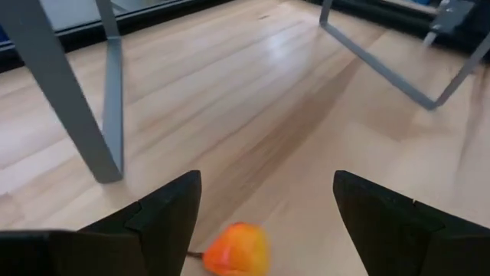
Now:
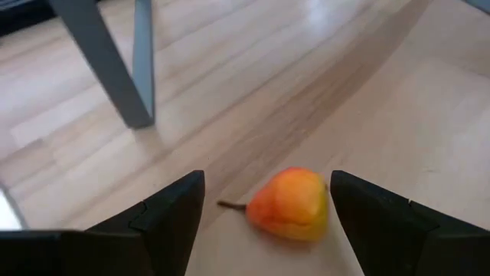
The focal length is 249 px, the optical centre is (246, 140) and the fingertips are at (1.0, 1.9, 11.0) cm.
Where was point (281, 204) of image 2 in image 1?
[228, 254]
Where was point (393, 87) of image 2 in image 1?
[327, 145]
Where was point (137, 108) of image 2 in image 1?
[106, 163]
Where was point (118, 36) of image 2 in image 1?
[88, 89]
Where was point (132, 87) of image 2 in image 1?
[102, 142]
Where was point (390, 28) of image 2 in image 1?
[327, 92]
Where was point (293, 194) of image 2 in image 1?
[238, 246]
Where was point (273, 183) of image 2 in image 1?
[223, 237]
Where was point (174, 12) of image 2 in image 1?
[145, 67]
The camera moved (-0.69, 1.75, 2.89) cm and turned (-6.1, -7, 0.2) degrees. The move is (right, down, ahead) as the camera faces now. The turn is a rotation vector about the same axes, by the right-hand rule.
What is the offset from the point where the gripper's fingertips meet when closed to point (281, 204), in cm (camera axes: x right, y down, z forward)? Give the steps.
Same point in image 1: (228, 254)
Lens distortion: small
Without the rotation = (228, 254) rotated by (6.1, 7, -0.2) degrees = (259, 223)
Shift in x = 259 - 281 = -22 px
Pixels from centre = 259 - 246 = 13 px
Depth = (focal length × move right - pixels from centre × move ahead) / shift = (249 × (-0.69) - 13 × 2.89) / (-22) = (-171.81 - 37.57) / (-22) = -209.38 / (-22) = 9.5 cm
Right of the camera = (x - centre x) × depth / focal length = (281 - 246) × 9.5 / 249 = 1.3 cm
Down from the camera = (y - centre y) × depth / focal length = (204 - 140) × 9.5 / 249 = 2.4 cm
Offset = (right, down, depth) - fingertips = (1.3, 2.4, 9.5) - (1.0, 1.9, 11.0) = (0.3, 0.5, -1.5) cm
Between the fingers? yes
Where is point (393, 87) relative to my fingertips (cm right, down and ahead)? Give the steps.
Same point in image 1: (327, 145)
Lens distortion: small
Without the rotation = (327, 145) rotated by (6.1, 7, -0.2) degrees = (363, 118)
Shift in y = 118 - 87 = 31 px
Pixels from centre = 118 - 140 = -22 px
Depth = (focal length × move down - pixels from centre × move ahead) / shift = (249 × 1.75 - (-22) × 2.89) / 31 = (435.75 - (-63.58)) / 31 = 499.33 / 31 = 16.1 cm
Right of the camera = (x - centre x) × depth / focal length = (393 - 246) × 16.1 / 249 = 9.5 cm
Down from the camera = (y - centre y) × depth / focal length = (87 - 140) × 16.1 / 249 = -3.4 cm
Offset = (right, down, depth) - fingertips = (9.5, -3.4, 16.1) - (1.0, 1.9, 11.0) = (8.5, -5.3, 5.1) cm
Between the fingers? no
